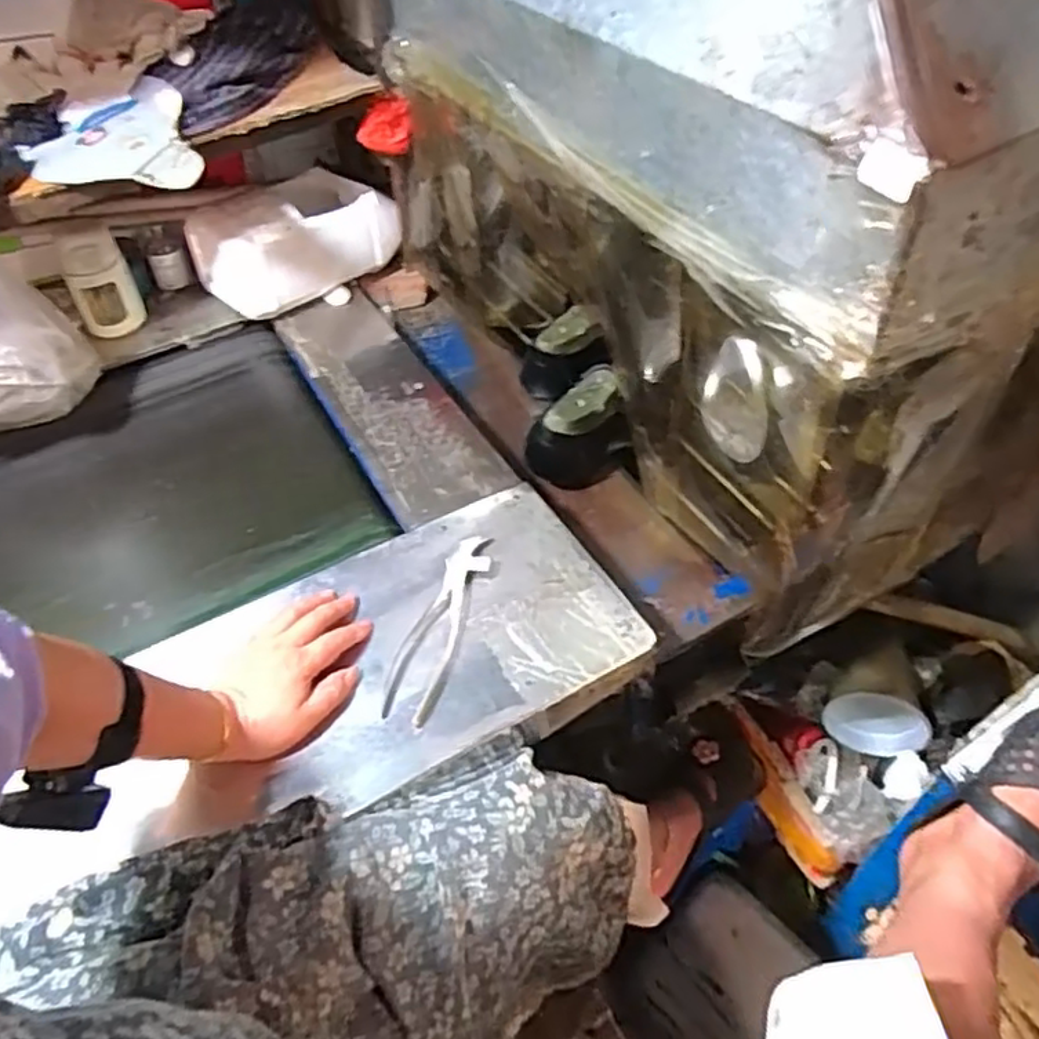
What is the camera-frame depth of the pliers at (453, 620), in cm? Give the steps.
Edges: (490, 539), (413, 725)
Real size across the line of sight ≈ 18.1 cm
Size in pixels = √((490 - 413)² + (725 - 539)²) = 201 px
Focal length ≈ 800 px
Distance = focal length · real size / size in pixels = 800 · 18.1 / 201 = 72.0 cm
